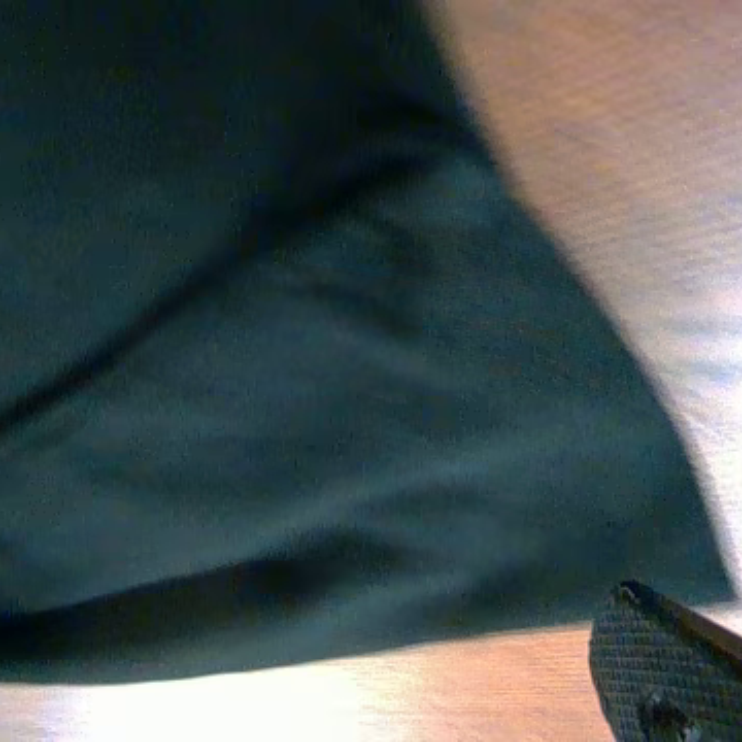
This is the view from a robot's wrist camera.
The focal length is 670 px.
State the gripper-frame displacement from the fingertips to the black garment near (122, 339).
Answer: Left by 46 mm, up by 0 mm, forward by 103 mm.
